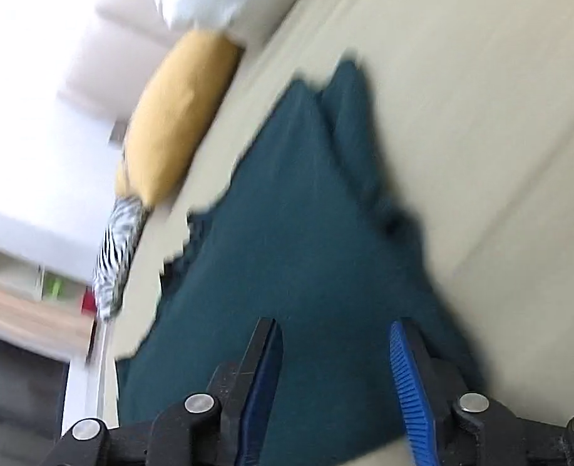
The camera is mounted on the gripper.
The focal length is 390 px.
What's the z-distance of the spot at pixel 554,207 from the camera? No need to be exact.
It's roughly 3 inches from the lens.
Under 97 inches from the camera, the spot at pixel 47,109?
Yes.
Please tell me the depth of the spot at pixel 131,95 as seen from the camera. No need to be exact.
Approximately 63 inches.
Checking: how far is the spot at pixel 521,153 from my camera right now? No need to be exact.
3 inches.
What distance separates the spot at pixel 131,95 from the spot at pixel 521,153? No need to be exact.
Somewhere around 72 inches.
Where along the depth axis is the spot at pixel 20,191, counting from the camera? No need to be exact.
I'd estimate 68 inches.
Where along the depth axis is the spot at pixel 137,238, counting from the camera? No need to be exact.
The spot at pixel 137,238 sits about 31 inches away.
Tell me if the spot at pixel 496,190 is nearer to the camera than 2 inches.
No.
